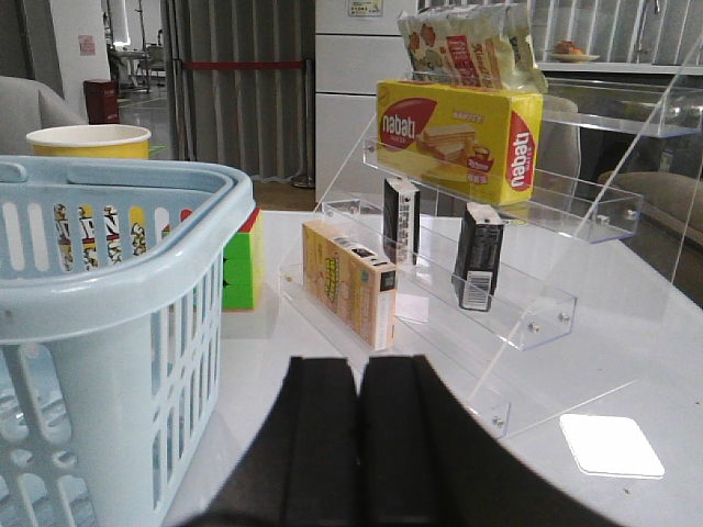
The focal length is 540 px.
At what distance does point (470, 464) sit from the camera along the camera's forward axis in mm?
81

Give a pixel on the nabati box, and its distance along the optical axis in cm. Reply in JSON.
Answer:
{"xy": [456, 138], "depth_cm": 48.7}

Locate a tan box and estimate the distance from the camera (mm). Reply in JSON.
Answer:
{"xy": [349, 283], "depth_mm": 518}

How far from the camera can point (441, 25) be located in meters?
0.51

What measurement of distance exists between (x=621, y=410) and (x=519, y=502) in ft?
1.40

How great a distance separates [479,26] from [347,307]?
283mm

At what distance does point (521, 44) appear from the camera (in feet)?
1.56

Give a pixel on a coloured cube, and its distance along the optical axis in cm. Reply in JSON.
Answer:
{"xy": [244, 269], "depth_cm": 56.2}

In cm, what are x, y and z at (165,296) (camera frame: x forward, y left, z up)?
(22.6, 7.6, -1.9)

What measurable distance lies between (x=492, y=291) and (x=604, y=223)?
94mm

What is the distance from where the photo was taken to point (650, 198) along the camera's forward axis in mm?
402

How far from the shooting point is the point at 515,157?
44.9 cm

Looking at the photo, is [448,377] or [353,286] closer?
[448,377]

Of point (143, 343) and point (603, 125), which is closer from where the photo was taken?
point (143, 343)

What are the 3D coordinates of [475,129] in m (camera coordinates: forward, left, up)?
(0.466, -0.109, 0.105)

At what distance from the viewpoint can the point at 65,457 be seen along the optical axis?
25.3 cm

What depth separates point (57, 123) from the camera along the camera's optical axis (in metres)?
1.59

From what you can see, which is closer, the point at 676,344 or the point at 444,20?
the point at 444,20

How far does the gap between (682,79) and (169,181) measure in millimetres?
365

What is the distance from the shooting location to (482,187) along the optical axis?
47.3 cm
